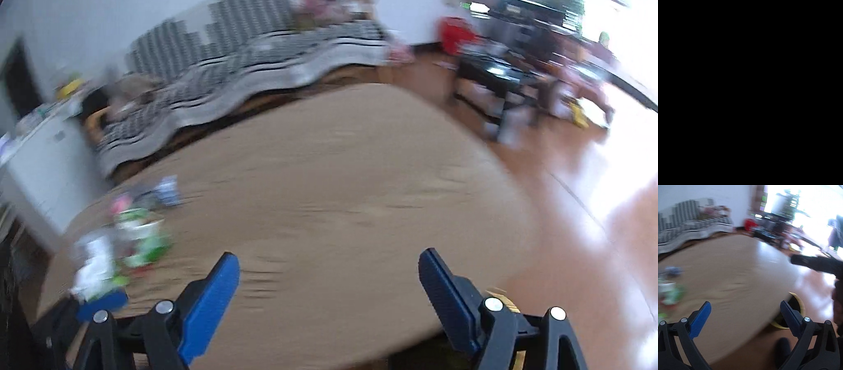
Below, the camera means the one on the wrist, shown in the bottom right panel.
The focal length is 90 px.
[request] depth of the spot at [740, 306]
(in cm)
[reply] ~23.2cm
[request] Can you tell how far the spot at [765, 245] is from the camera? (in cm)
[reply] ~52.3cm
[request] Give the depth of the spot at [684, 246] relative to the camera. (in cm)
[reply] ~76.5cm
